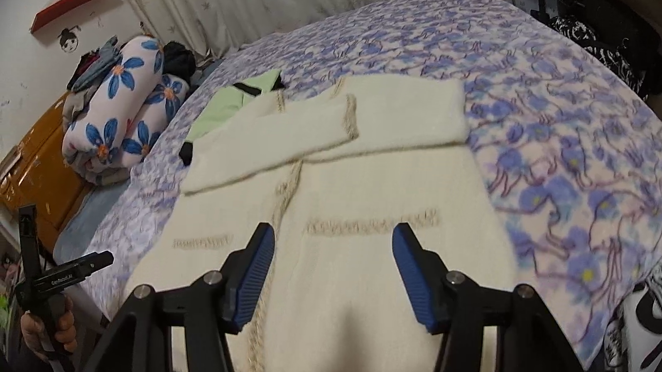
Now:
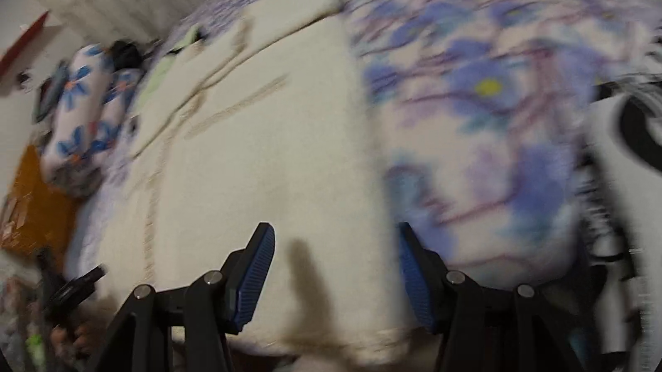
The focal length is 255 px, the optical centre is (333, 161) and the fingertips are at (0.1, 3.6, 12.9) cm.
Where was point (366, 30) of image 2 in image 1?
[497, 181]
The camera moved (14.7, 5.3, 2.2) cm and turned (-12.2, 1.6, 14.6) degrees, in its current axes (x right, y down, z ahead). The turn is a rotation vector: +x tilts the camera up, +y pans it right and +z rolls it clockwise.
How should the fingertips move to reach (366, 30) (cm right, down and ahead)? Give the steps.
Same point in image 1: (497, 181)
Lens distortion: too large to triangulate
Depth by eye ≈ 23.2 cm
Right of the camera ≈ 3.4 cm
Down from the camera ≈ -13.3 cm
From the fingertips = (right, down, depth) - fingertips = (3.4, -13.3, 23.2) - (0.1, 3.6, 12.9) = (3.3, -16.9, 10.3) cm
Between the fingers? no
